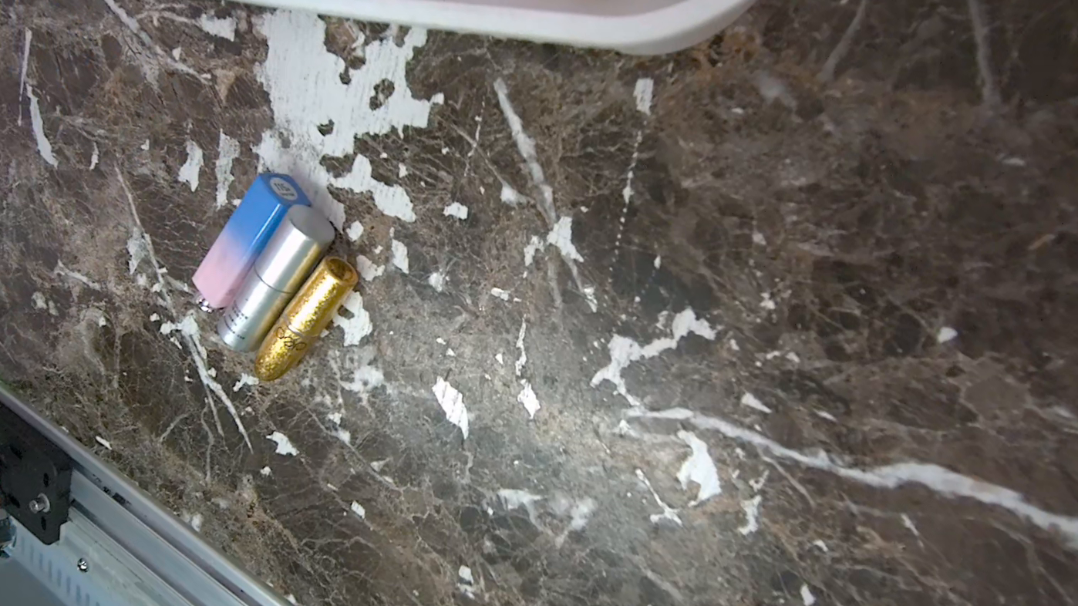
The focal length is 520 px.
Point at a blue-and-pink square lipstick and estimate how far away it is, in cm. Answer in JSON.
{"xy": [251, 240], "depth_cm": 24.1}
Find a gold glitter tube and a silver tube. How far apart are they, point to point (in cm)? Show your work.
Gold glitter tube: at (307, 320), depth ≈ 24.1 cm
Silver tube: at (279, 281), depth ≈ 23.7 cm
Offset across the image ≈ 2.0 cm
Depth offset = 24.1 - 23.7 = 0.4 cm
Straight-line distance = √(offset across the image² + depth offset²) = √(2.0² + 0.4²) = 2.0 cm
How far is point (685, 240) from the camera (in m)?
0.189
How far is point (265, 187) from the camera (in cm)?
23.5
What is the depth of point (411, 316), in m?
0.238
